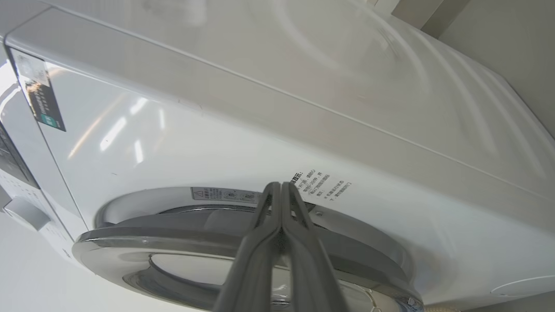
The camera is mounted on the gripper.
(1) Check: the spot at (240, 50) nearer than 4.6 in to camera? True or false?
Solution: false
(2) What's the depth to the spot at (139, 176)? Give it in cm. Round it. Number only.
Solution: 25
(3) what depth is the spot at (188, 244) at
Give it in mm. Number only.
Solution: 200
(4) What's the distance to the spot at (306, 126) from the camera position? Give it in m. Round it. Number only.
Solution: 0.22
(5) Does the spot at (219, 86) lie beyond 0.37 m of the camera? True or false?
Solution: false
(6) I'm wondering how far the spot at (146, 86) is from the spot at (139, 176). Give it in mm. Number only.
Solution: 100
